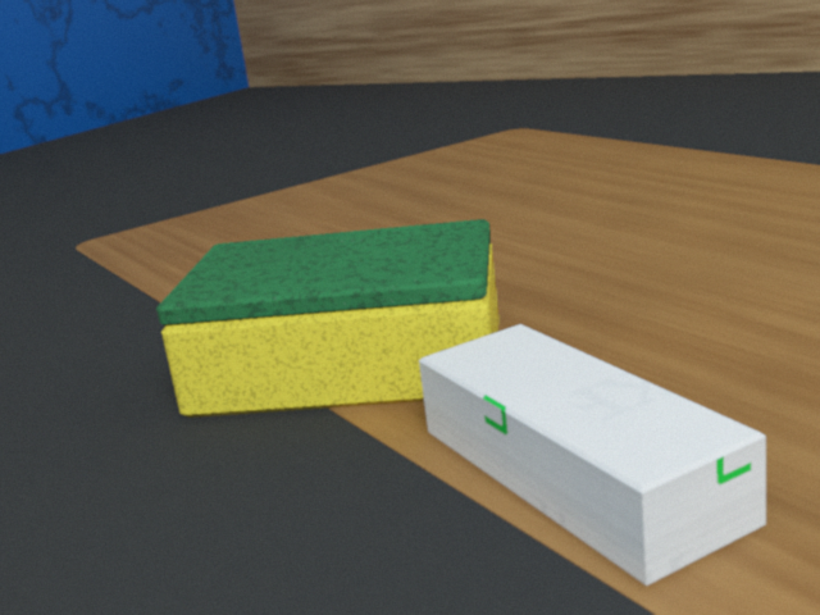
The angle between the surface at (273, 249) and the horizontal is 0°.
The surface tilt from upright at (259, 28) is 0°.
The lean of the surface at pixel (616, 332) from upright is 90°.
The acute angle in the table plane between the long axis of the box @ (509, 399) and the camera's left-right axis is 61°.
